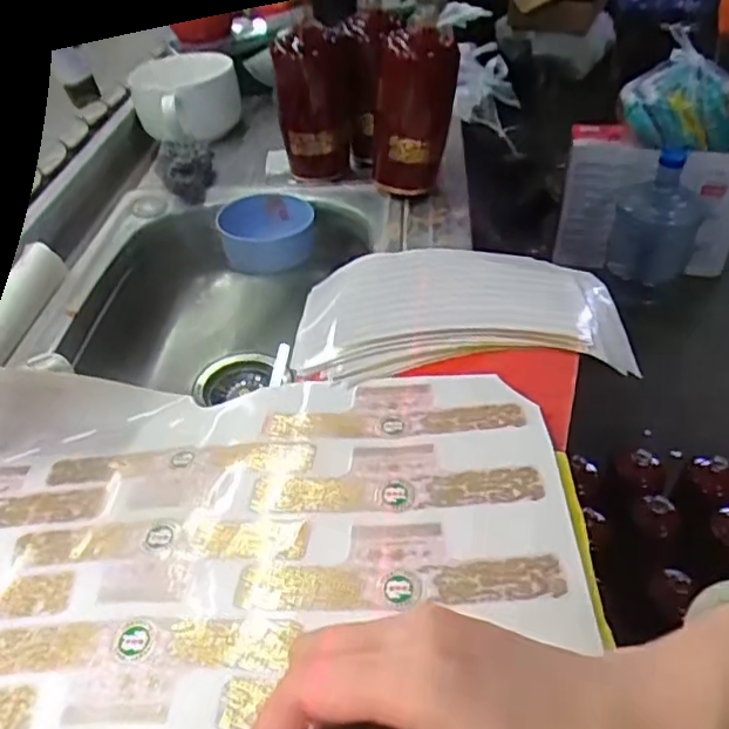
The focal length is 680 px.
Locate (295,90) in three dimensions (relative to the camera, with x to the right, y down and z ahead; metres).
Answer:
(-0.078, -0.311, 0.773)

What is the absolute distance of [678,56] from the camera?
1.830 metres

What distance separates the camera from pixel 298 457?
476 mm

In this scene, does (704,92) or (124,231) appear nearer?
(124,231)

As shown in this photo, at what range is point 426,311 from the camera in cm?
60.7

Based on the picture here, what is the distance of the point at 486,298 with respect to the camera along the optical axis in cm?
63.3

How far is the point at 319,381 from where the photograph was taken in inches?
21.45

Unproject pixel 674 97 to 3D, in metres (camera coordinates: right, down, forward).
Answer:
(0.819, -0.704, 1.799)

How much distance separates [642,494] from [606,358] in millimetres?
519

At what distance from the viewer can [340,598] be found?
0.395 meters

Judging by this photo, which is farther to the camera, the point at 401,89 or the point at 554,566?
the point at 401,89

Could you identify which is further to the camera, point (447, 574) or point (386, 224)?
point (386, 224)

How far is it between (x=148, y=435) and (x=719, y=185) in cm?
185.7

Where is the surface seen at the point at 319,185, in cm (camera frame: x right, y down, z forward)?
(-5.4, -21.2, 80.9)

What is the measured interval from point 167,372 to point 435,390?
319 millimetres

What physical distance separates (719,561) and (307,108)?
0.795 metres

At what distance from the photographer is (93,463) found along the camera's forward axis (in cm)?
49.6

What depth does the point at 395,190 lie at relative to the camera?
2.538 feet

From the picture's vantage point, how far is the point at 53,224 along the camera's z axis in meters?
0.736

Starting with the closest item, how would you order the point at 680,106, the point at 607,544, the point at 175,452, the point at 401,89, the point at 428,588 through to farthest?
1. the point at 428,588
2. the point at 175,452
3. the point at 401,89
4. the point at 607,544
5. the point at 680,106

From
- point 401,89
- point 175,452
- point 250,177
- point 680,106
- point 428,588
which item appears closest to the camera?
point 428,588

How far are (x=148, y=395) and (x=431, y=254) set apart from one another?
29.9cm

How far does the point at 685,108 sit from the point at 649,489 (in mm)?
1305
